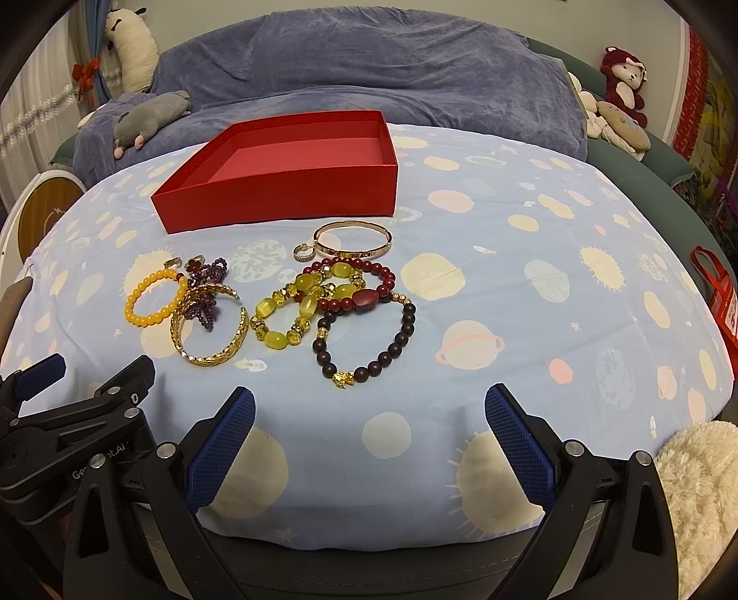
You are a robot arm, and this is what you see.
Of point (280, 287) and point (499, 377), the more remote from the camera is point (280, 287).
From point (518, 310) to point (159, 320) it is 0.264 m.
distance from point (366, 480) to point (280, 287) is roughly 0.139 m
